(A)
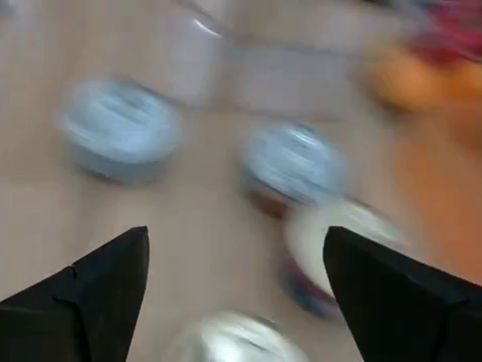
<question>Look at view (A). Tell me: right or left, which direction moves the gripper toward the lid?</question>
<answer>Left.</answer>
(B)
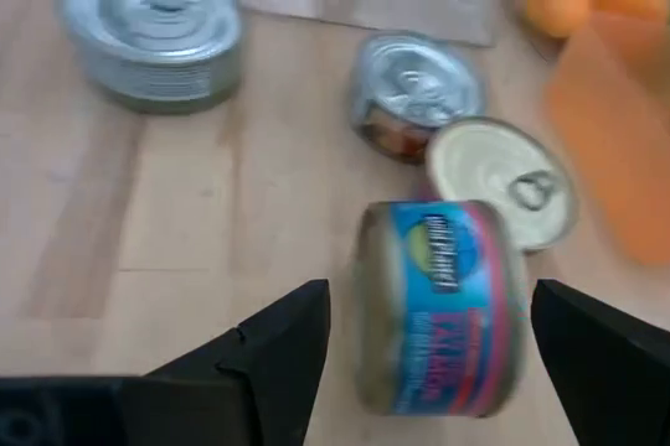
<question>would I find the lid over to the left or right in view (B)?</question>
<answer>Right.</answer>
